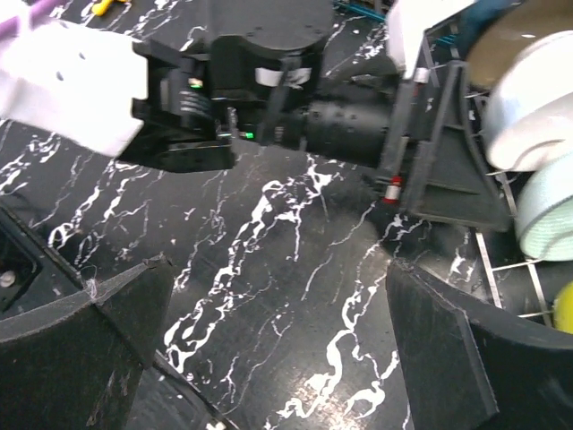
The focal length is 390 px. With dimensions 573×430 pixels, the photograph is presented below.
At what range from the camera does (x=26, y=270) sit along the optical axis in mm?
464

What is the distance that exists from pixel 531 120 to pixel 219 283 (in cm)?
30.6

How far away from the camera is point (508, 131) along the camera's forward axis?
25.8 centimetres

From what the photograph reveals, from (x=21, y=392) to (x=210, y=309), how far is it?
0.34 meters

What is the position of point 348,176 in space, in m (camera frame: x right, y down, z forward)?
(0.064, -0.039, 0.398)

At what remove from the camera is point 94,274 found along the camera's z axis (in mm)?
444

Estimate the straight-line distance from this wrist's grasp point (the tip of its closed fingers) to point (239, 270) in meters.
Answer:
0.26

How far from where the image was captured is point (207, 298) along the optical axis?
0.40m

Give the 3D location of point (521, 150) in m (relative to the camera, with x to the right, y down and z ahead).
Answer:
(0.174, -0.048, 0.282)

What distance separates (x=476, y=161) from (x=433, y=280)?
17.0 cm

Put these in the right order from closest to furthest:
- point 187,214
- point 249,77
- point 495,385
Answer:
point 495,385
point 249,77
point 187,214

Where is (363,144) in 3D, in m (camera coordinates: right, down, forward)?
(0.052, -0.047, 0.261)

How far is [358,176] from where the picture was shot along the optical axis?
0.40 meters

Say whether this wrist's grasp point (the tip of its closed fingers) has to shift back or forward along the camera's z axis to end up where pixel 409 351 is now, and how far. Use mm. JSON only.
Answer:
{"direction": "back", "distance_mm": 31}

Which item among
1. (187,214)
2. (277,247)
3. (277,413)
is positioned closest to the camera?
(277,413)

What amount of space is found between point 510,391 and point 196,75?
25.9 centimetres

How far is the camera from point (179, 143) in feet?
0.86

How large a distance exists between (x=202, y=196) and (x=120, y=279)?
32.6cm

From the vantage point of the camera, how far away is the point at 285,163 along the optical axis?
421 millimetres

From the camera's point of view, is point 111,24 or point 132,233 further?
point 111,24

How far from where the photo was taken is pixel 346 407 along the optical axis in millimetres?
336

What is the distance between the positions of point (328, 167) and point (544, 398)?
36.0cm

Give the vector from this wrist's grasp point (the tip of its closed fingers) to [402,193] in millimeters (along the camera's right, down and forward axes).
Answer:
(82, -34, 110)

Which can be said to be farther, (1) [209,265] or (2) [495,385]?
(1) [209,265]

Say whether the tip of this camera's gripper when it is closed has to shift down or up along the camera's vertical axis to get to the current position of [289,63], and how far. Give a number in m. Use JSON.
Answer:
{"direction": "up", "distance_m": 0.099}

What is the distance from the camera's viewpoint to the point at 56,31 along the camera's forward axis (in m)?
0.21
